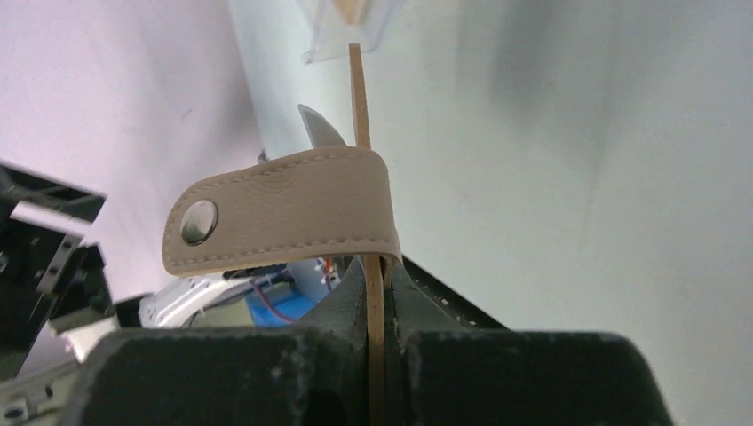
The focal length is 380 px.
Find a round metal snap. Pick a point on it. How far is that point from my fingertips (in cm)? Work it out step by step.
Where the fingertips would meet: pixel (378, 258), depth ~ 14.9 cm
Round metal snap: pixel (198, 222), depth ~ 10.0 cm
Forward = object depth - fingertip depth = 10.0 - 14.9 = -4.9 cm
Right of the fingertips ~ -4.7 cm
Down from the fingertips ~ -1.5 cm
Straight-line distance = sqrt(forward**2 + right**2 + down**2) = sqrt((-4.9)**2 + (-4.7)**2 + (-1.5)**2) = 7.0 cm
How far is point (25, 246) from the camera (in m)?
0.280
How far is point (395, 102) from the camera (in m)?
0.330
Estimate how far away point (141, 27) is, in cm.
65.2
